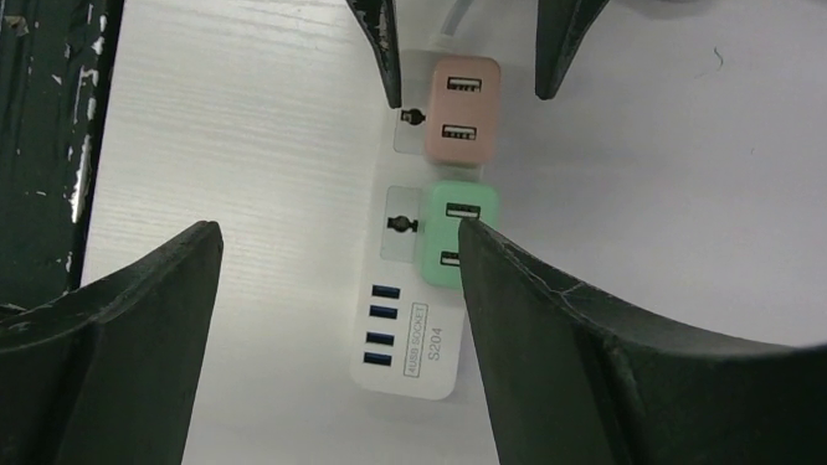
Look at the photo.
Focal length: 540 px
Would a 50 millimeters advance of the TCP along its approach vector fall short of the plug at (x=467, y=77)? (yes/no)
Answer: Yes
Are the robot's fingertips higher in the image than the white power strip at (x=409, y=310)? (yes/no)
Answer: Yes
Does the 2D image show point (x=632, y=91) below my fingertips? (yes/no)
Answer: No
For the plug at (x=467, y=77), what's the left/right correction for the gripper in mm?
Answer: 48 millimeters to the right
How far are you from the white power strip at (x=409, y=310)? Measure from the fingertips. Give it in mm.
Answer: About 110 millimeters
